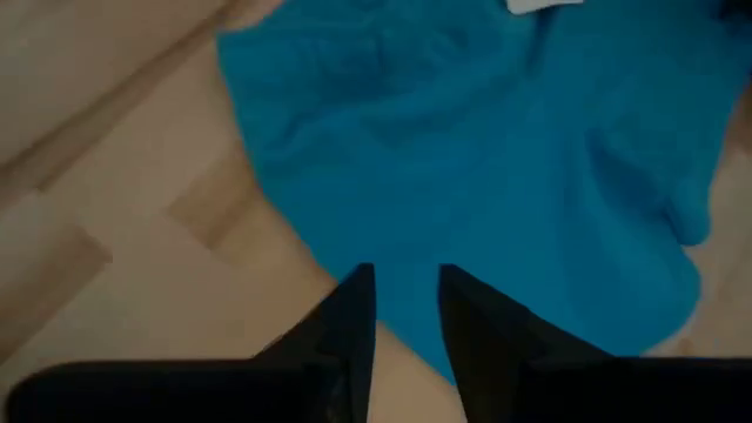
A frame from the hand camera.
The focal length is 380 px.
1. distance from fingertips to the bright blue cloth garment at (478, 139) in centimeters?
12.9
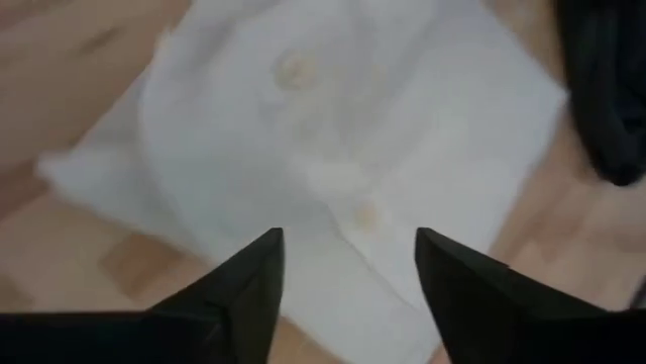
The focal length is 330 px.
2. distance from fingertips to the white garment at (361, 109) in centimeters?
15.2
